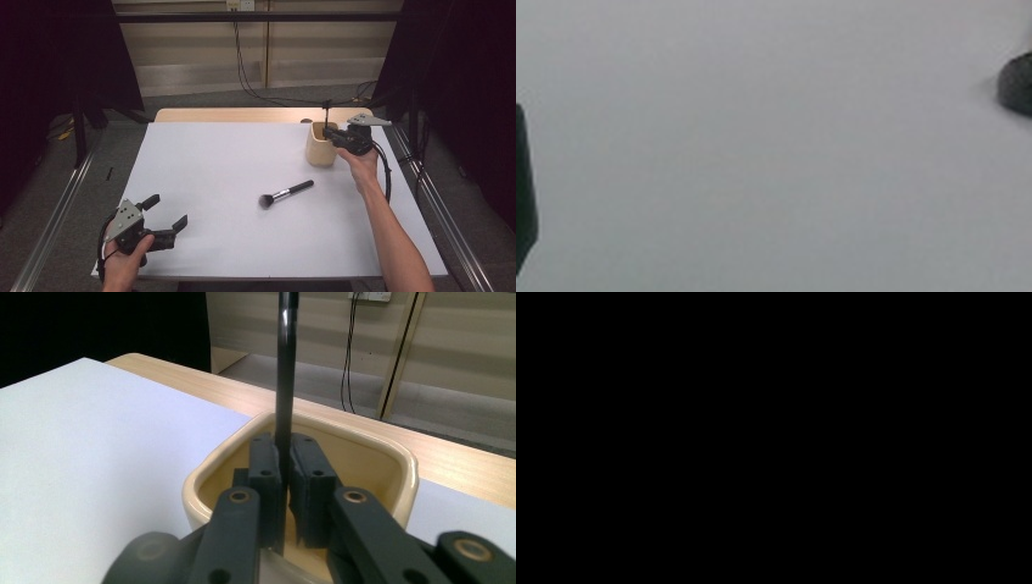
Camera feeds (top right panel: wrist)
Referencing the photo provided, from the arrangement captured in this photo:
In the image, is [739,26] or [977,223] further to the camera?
[739,26]

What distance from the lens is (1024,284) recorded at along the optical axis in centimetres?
21.5

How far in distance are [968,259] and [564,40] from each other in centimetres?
23.2

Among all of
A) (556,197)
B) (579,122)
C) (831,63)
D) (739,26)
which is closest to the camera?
(556,197)

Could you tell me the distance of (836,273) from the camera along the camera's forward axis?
213 mm

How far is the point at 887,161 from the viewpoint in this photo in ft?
0.861

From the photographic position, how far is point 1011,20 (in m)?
0.377

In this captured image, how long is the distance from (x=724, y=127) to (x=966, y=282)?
0.392 ft

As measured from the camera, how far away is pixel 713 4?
0.372m

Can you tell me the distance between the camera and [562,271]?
20.6cm

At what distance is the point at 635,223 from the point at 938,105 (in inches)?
6.17

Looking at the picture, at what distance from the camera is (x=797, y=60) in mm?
324

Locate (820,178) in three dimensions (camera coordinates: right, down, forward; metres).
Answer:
(0.019, 0.013, 0.251)

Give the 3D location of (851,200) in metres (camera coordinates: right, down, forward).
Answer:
(0.030, 0.021, 0.243)

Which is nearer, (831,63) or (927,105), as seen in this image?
(927,105)

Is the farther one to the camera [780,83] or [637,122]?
[780,83]

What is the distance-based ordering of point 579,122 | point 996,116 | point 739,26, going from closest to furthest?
point 579,122 < point 996,116 < point 739,26

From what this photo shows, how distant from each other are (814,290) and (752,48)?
0.529 feet

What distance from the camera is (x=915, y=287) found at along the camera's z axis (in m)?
0.211

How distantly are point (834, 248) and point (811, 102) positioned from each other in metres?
0.092

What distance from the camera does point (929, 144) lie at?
27.3cm

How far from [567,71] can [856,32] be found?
0.535 ft

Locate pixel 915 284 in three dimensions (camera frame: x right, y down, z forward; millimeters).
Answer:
(48, 46, 212)
